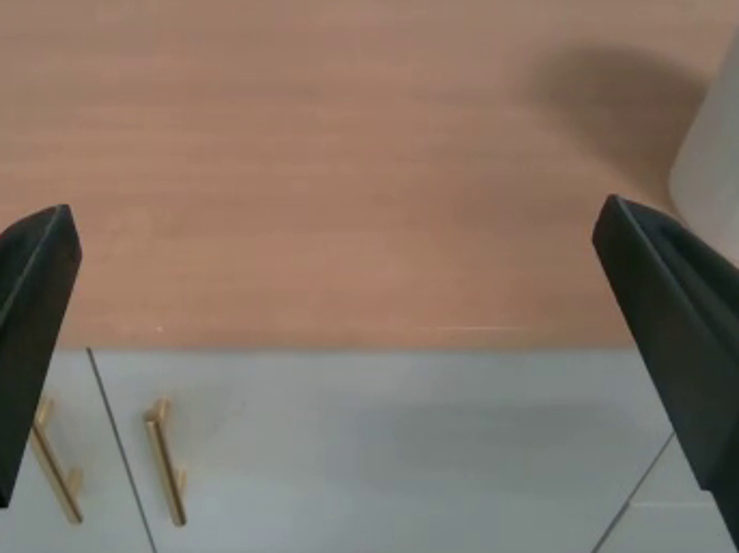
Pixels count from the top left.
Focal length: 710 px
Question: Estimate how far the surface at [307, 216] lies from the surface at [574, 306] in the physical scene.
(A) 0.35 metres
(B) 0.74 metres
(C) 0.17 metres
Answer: C

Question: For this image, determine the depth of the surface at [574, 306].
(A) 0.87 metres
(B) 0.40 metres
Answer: B

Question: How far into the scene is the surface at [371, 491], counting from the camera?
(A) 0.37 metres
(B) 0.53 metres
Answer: B

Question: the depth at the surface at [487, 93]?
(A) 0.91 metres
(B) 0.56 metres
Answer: B

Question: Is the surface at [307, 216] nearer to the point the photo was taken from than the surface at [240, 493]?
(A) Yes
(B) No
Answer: A

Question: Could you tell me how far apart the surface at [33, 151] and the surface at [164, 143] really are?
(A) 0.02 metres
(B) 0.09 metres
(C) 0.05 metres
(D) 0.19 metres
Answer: B

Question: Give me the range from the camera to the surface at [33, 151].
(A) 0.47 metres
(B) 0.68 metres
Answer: A

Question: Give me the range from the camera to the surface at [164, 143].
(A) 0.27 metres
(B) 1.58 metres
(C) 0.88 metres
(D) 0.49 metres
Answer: D

